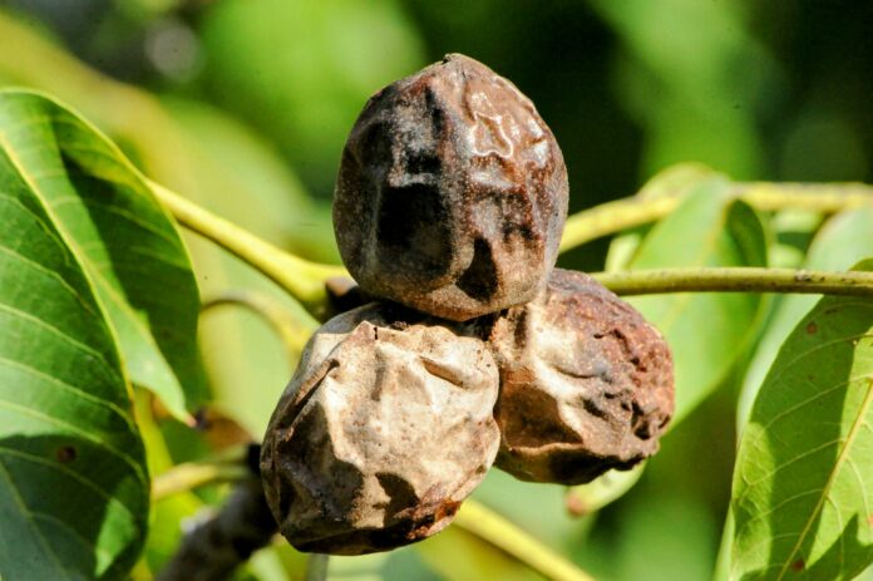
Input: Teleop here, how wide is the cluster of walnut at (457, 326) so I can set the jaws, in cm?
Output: Best guess: 7 centimetres.
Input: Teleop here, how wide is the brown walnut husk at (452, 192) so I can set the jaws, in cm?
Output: Best guess: 4 centimetres.
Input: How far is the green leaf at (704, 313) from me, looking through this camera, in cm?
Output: Approximately 40 centimetres.
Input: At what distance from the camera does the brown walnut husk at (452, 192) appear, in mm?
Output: It's about 292 millimetres away.
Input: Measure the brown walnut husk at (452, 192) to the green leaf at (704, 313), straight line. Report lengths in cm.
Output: ~12 centimetres
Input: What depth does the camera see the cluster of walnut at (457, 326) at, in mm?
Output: 301 millimetres from the camera.
